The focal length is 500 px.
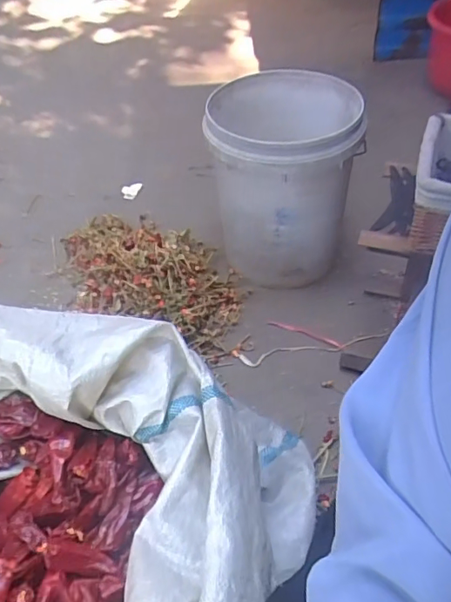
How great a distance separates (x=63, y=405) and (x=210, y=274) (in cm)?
56.8

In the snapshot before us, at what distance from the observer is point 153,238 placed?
115.1 cm

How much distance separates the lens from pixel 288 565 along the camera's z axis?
602 millimetres

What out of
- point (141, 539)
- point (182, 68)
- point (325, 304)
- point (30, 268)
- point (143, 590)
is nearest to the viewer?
point (143, 590)

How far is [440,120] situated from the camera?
29.97 inches

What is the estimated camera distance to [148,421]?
599 mm

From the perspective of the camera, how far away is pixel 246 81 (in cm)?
99.7

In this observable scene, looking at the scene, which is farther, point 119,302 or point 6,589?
point 119,302

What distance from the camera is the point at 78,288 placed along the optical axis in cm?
113.4

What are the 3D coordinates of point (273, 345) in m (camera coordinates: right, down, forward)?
(0.098, 0.090, 1.005)

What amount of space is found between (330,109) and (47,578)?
0.916 meters

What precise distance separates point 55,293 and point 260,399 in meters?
0.531

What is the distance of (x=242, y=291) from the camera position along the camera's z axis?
3.577 ft

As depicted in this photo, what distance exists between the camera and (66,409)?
1.926 ft

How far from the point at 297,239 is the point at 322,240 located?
0.224 ft

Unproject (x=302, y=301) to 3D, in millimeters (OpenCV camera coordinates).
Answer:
(169, 2, 1086)

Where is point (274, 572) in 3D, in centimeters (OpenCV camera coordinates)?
(6.0, 33.0, 59.5)

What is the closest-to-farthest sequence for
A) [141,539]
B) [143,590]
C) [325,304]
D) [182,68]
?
[143,590]
[141,539]
[325,304]
[182,68]

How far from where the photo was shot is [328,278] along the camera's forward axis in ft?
3.648

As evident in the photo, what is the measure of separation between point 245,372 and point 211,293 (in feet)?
0.644

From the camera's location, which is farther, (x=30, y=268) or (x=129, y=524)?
(x=30, y=268)

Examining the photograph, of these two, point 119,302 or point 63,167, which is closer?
point 119,302

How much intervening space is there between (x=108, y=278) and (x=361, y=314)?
1.777ft
